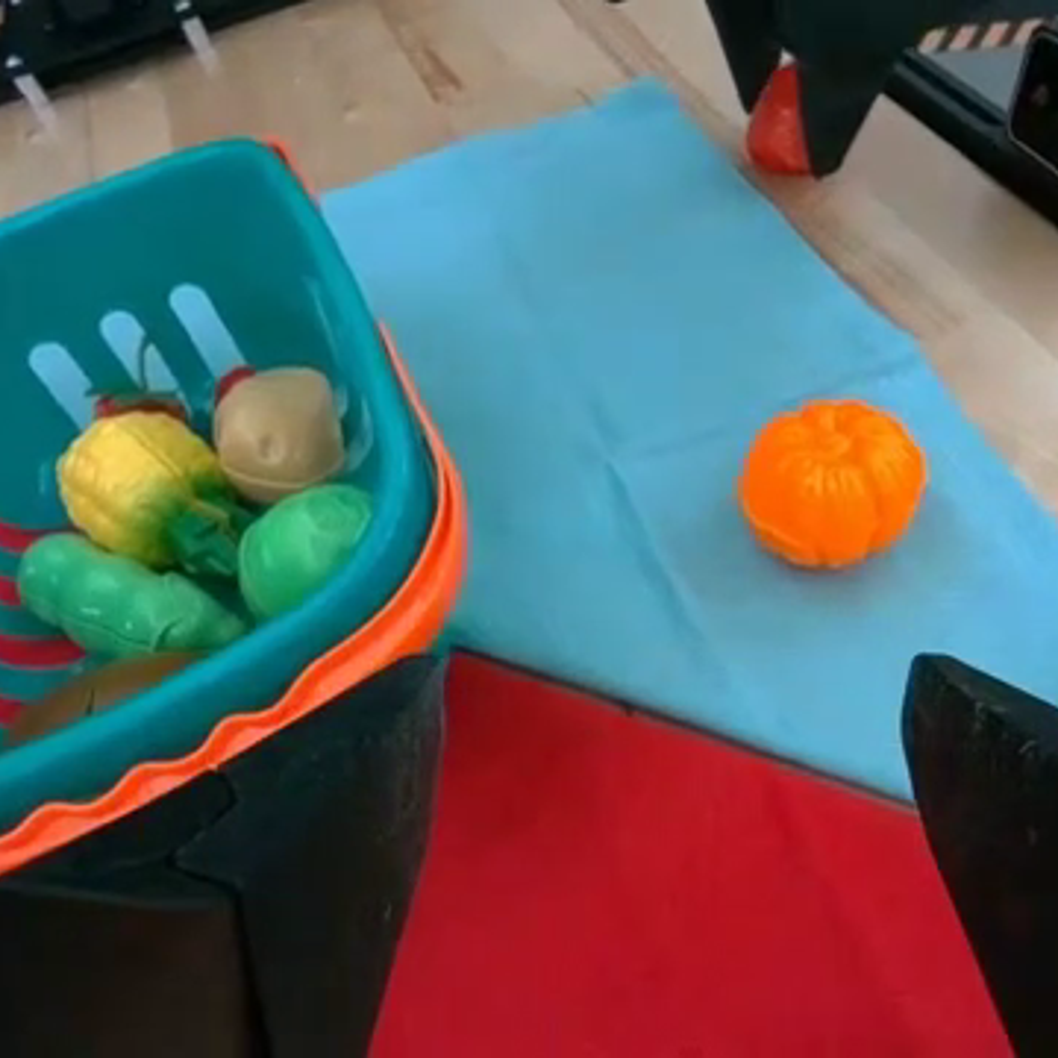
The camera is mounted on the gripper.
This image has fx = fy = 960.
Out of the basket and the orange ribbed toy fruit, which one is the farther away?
the basket
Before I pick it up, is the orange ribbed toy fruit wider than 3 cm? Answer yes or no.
yes
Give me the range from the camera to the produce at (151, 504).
30.2 cm
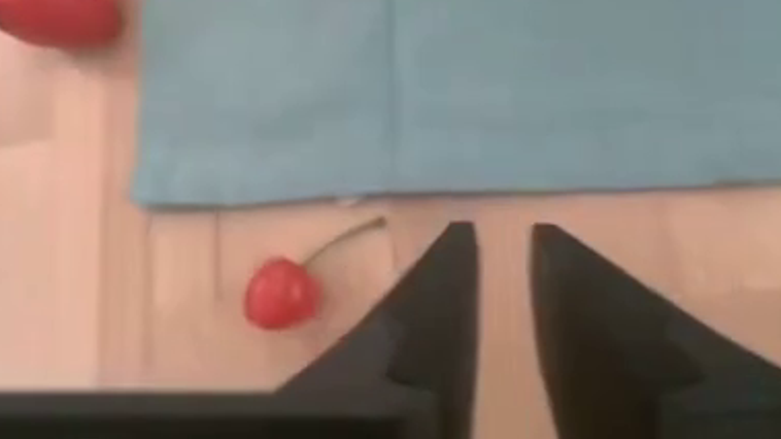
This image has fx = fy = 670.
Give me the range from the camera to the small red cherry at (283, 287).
22.5 cm
